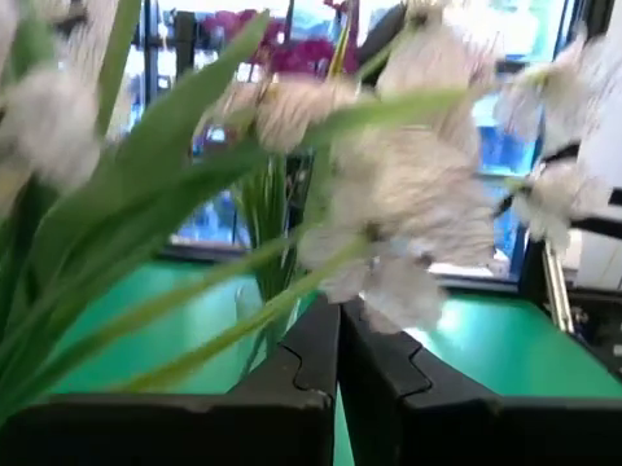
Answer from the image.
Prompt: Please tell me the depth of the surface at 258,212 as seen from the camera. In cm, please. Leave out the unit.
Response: 28.7

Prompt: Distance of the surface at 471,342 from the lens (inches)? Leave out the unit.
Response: 23.0

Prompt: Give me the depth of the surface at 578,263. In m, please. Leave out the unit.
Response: 3.339

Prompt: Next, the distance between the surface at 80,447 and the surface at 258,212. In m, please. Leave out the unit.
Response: 0.255

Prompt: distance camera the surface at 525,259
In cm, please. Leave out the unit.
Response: 75.2

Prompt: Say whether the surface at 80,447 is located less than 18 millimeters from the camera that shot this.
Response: no

